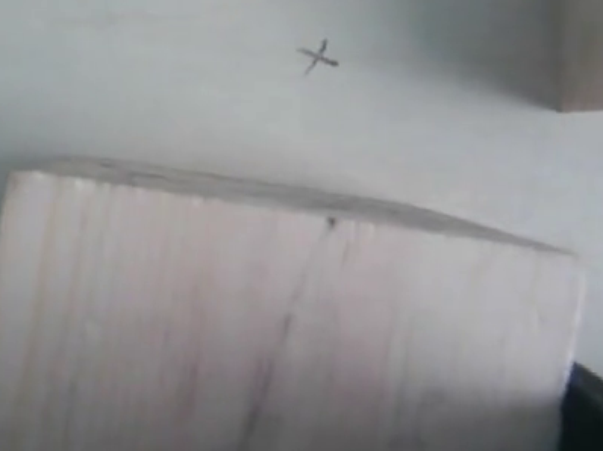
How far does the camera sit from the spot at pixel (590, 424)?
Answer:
That's 10.2cm.
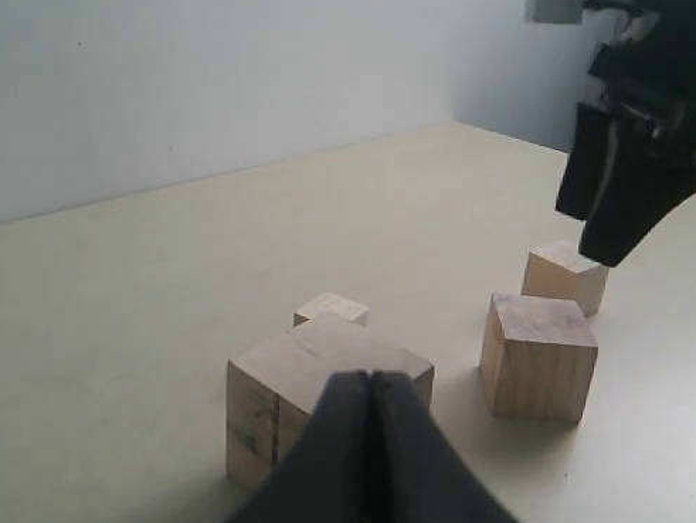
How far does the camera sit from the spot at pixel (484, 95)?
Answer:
That's 117.5cm.
